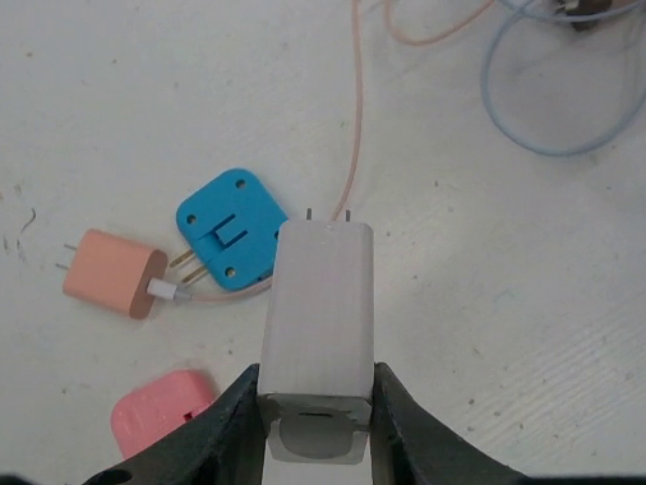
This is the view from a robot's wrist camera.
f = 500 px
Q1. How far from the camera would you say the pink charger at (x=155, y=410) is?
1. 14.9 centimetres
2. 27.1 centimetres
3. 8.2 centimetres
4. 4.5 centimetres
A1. 2

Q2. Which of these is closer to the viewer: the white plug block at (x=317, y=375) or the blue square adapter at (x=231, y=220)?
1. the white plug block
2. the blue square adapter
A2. 1

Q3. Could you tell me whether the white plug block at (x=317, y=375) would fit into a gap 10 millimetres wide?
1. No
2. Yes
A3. 1

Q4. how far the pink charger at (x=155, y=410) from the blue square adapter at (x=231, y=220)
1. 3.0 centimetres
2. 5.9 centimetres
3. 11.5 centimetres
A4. 3

